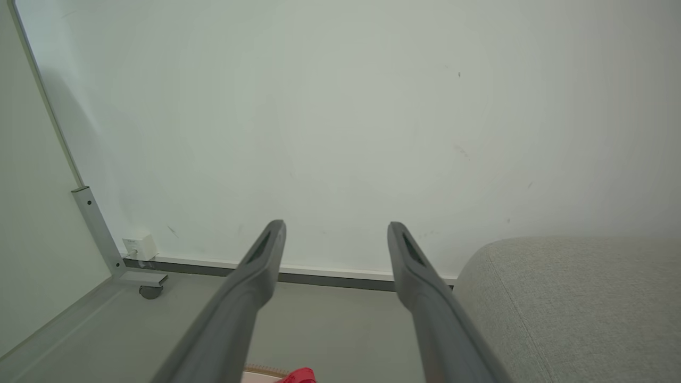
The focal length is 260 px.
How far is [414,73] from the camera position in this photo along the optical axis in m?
0.548

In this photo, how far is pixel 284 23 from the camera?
559 mm

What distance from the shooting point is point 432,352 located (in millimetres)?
66

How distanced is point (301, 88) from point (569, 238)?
59.7 centimetres

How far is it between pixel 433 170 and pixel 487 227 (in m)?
0.208

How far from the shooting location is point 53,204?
66.8 centimetres

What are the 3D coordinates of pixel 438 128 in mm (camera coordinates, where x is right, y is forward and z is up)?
(221, 583, 187)

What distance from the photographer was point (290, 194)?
735 mm

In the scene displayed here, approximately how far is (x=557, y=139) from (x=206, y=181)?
893 mm

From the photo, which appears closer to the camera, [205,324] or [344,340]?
[205,324]

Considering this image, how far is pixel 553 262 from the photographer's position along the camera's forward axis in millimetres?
348

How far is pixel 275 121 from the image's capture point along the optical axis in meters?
0.655

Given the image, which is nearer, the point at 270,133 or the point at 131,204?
the point at 270,133

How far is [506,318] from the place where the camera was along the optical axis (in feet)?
1.036

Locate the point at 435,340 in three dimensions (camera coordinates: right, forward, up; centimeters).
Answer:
(2.4, 6.4, -3.2)

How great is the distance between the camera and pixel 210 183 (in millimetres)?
775

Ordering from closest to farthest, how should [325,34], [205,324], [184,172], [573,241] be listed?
[205,324] → [573,241] → [325,34] → [184,172]

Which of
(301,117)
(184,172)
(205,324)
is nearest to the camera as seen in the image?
(205,324)

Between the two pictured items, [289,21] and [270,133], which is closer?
[289,21]

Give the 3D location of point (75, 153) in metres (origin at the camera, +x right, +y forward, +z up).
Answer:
(-0.883, 0.841, 0.196)

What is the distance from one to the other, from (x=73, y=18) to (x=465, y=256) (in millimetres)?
1239

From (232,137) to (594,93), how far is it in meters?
0.818

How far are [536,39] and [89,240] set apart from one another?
4.056ft
